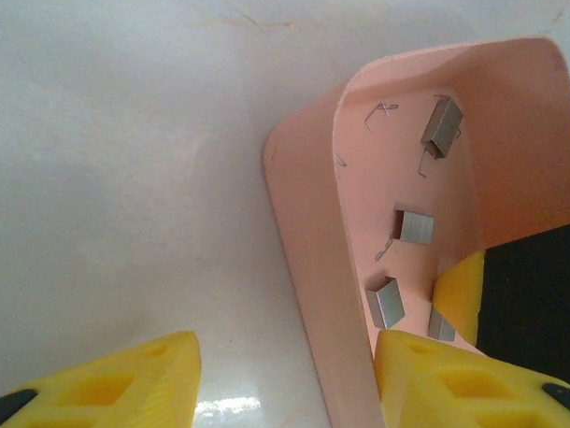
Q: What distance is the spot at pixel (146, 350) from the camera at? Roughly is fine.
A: The spot at pixel (146, 350) sits about 8 centimeters away.
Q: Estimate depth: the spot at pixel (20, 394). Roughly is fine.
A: 6 centimeters.
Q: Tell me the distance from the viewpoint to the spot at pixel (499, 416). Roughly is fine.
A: That's 6 centimeters.
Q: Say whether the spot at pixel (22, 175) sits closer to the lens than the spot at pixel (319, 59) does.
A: Yes
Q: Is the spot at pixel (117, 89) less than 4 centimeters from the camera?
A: No
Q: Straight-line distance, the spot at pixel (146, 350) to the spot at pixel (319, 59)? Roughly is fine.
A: It comes to 11 centimeters.
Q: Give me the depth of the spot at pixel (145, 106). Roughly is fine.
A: Depth: 10 centimeters.
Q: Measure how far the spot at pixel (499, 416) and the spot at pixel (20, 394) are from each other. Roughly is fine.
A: ~8 centimeters
